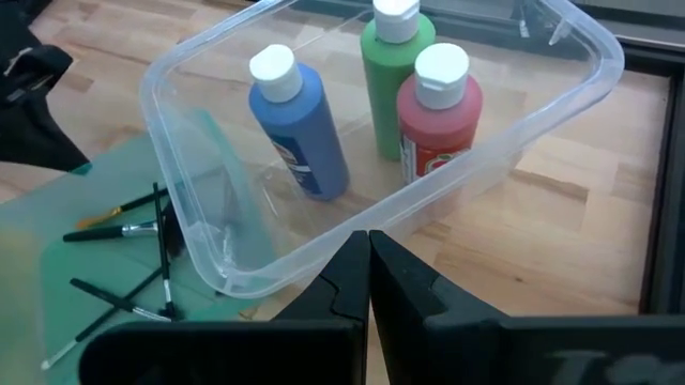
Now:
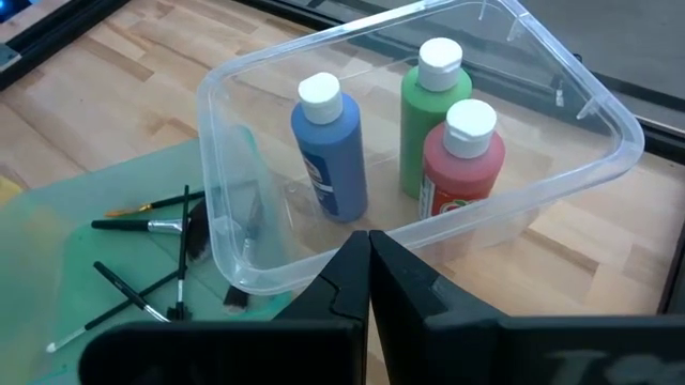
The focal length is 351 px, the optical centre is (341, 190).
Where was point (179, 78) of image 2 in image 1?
[122, 82]
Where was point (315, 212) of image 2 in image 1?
[297, 195]
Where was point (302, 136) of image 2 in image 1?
[265, 118]
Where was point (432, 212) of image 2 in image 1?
[418, 171]
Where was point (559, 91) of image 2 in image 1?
[522, 21]
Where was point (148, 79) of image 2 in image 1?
[88, 89]
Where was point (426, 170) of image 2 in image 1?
[403, 130]
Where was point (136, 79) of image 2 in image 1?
[75, 92]
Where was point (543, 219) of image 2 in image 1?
[528, 157]
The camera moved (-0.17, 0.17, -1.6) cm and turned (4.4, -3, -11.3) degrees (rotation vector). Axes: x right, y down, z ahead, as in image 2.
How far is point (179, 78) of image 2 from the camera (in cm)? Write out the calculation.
In image 1: (122, 82)
Lens distortion: small
Corrected for the turn = (122, 82) rotated by (-4.4, 3, 11.3) degrees = (173, 77)
Disparity in x = 173 − 179 = -6 px, too small to triangulate
Depth ≈ 50.4 cm
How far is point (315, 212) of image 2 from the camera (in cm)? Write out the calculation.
In image 1: (297, 195)
Lens distortion: small
Corrected for the turn = (297, 195) rotated by (-4.4, 3, 11.3) degrees = (313, 215)
Disparity in y = 215 − 212 = 3 px, too small to triangulate
Depth ≈ 36.7 cm
